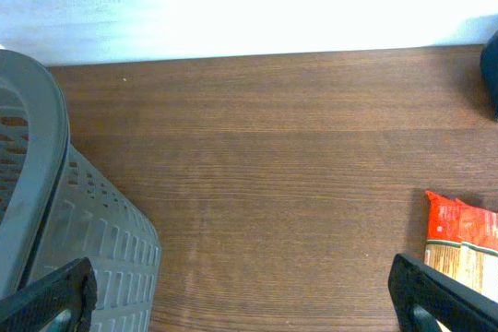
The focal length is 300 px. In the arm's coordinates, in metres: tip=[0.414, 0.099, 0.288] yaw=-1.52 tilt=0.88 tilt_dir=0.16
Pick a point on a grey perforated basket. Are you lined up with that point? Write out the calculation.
Grey perforated basket: pixel (41, 213)
Going straight down, the gripper lands at: (274, 291)
Offset right in the image ~ -0.100 m
Offset up in the image ~ 0.028 m
Image right, in the arm's axes = (cos(yaw), sin(yaw)) = (cos(-1.52), sin(-1.52)) = (0.051, -0.999)
Image up, in the arm's axes = (-sin(yaw), cos(yaw)) = (0.999, 0.051)
Move = offset right * image right + offset up * image up = -0.100 * (0.051, -0.999) + 0.028 * (0.999, 0.051) = (0.023, 0.101) m
Target = tip + move = (0.414, 0.099) + (0.023, 0.101) = (0.437, 0.200) m
Distance to move = sqrt(0.023**2 + 0.101**2) = 0.104 m
Lined up (within 0.02 m)? 0.104 >= 0.02, so no
